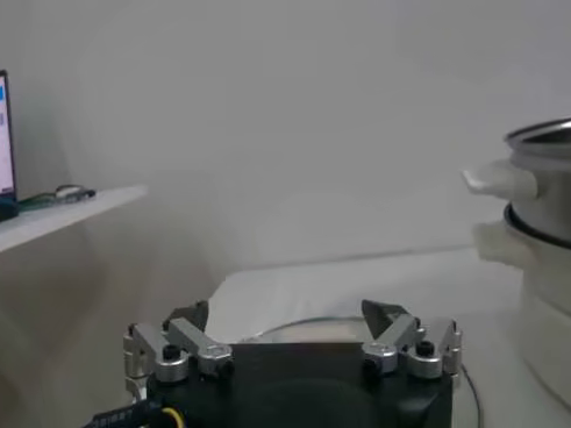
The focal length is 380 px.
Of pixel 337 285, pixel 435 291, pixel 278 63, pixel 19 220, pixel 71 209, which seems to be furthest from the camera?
pixel 278 63

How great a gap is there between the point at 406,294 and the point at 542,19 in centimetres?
46.1

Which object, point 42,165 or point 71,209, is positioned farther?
point 42,165

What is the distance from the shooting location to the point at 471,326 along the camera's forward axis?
1.502 feet

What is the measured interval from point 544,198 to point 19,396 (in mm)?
1243

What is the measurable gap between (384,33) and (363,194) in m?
0.270

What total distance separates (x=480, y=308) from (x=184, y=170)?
0.555 m

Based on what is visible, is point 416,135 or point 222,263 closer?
point 416,135

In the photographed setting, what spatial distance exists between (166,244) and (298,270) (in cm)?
28.7

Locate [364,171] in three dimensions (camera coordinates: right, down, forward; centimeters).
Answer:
(14.0, -7.6, 69.2)

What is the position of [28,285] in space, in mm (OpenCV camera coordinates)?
(-620, 172, 883)

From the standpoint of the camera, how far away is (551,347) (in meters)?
0.319

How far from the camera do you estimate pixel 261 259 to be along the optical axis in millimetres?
767

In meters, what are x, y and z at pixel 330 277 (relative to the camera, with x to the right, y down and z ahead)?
(0.077, 0.109, 0.660)

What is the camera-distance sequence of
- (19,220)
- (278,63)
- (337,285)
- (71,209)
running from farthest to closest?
1. (278,63)
2. (337,285)
3. (71,209)
4. (19,220)

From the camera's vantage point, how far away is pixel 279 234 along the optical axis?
0.747 meters

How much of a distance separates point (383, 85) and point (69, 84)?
1.999 feet

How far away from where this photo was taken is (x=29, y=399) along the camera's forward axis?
974 millimetres

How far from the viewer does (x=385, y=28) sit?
0.630 meters

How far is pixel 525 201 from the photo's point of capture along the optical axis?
1.041 feet

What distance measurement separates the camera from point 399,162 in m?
0.678

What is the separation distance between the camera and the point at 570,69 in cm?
60.1

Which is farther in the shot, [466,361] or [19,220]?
[19,220]
